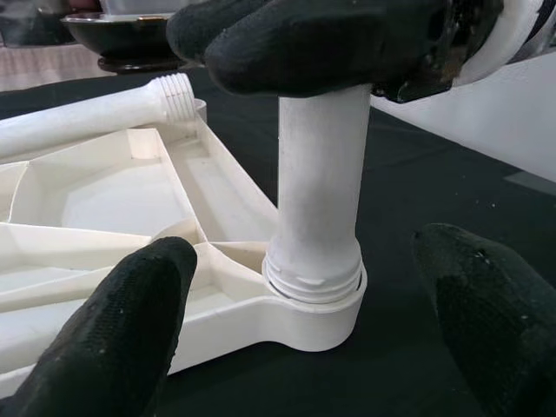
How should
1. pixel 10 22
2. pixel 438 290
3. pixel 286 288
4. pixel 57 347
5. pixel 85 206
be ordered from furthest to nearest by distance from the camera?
1. pixel 10 22
2. pixel 85 206
3. pixel 286 288
4. pixel 438 290
5. pixel 57 347

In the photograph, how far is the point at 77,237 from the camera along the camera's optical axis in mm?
215

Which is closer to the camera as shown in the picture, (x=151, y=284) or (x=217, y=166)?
(x=151, y=284)

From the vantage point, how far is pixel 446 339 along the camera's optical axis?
0.270 feet

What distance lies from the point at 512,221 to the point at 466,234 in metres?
0.290

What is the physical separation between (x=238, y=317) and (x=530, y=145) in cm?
37.2

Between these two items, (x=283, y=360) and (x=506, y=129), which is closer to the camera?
(x=283, y=360)

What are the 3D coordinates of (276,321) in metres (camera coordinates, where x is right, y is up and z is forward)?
(-0.002, -0.060, 0.188)

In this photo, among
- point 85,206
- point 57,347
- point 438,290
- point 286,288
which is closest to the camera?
point 57,347

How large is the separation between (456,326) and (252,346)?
145 millimetres

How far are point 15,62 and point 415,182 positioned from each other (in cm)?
118.3

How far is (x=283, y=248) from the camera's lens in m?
0.179

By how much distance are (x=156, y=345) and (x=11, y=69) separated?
1.293 meters

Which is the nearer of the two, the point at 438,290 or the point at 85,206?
the point at 438,290

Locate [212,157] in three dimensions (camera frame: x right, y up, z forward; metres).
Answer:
(-0.079, 0.059, 0.403)

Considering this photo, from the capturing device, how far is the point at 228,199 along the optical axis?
1.085 ft

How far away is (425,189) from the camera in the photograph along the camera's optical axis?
372mm

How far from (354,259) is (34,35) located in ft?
4.045

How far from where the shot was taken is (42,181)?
0.325 metres

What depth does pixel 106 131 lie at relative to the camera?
367mm

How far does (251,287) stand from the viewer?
198 millimetres

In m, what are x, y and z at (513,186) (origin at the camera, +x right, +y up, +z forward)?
(0.250, 0.025, 0.376)

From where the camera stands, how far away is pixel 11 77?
3.383 ft
